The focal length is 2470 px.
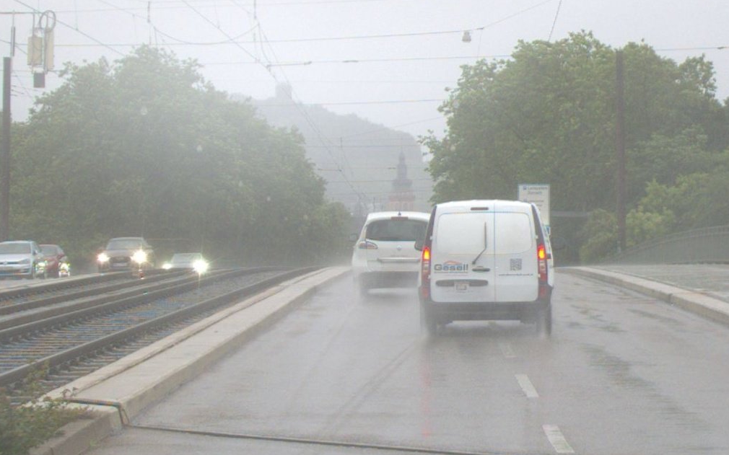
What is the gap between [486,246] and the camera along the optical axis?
31448 mm

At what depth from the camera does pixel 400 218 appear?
4633cm

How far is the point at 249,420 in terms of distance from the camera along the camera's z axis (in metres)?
19.7

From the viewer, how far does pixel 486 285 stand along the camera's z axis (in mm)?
31390

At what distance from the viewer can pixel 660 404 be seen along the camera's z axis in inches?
847

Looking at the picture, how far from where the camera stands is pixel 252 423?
19.9 meters

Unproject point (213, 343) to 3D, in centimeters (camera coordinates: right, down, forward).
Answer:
(-176, 135, 2895)

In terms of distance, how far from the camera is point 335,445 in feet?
58.4

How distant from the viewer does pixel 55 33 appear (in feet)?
217

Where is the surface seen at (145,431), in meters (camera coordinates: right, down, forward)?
(-1.69, 1.57, 19.13)

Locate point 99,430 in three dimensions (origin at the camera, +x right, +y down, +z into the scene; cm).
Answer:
(-182, 139, 1709)

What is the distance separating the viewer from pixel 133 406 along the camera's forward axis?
19225mm
